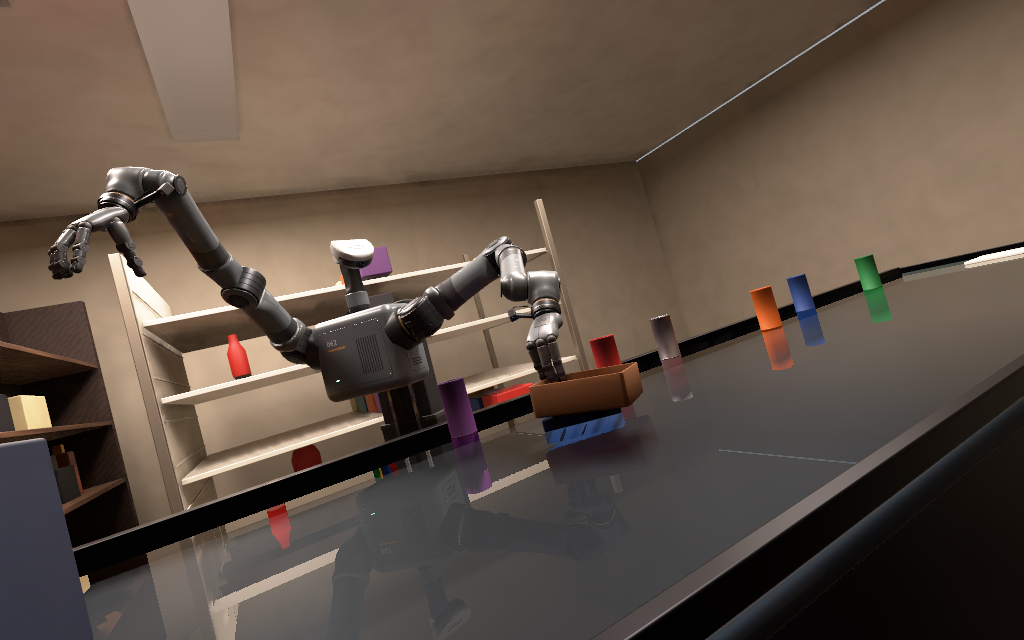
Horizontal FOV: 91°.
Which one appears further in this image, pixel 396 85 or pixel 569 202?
pixel 569 202

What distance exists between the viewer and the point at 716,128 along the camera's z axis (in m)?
6.482

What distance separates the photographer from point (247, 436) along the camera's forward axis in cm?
486.6

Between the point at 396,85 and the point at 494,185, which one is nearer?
the point at 396,85

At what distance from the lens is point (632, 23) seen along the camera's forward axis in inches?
154.04

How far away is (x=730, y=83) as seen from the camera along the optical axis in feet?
18.608

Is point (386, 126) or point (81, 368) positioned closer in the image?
point (81, 368)

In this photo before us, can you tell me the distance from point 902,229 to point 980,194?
2.123 ft

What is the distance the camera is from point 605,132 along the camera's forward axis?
613.9 cm

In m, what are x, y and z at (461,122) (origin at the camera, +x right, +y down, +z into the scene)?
(-0.486, -1.899, 4.806)

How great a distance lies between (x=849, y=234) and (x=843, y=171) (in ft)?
2.203

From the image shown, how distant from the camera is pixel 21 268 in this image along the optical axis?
4.308 meters

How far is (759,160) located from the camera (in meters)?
6.080

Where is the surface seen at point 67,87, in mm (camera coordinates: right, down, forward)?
(-2626, -1374, 2953)

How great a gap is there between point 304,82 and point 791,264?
553.1 centimetres

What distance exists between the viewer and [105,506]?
12.420 ft

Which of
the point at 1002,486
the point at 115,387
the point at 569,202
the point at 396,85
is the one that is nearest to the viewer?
the point at 1002,486

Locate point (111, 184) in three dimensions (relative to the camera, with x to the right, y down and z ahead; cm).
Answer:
(-79.9, -27.0, 99.7)

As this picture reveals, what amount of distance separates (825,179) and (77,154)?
22.509 feet

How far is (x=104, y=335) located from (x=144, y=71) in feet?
8.696

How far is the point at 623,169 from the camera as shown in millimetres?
7584

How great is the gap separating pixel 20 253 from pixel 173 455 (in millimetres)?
3242

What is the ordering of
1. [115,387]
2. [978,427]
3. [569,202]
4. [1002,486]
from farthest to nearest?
[569,202]
[115,387]
[1002,486]
[978,427]
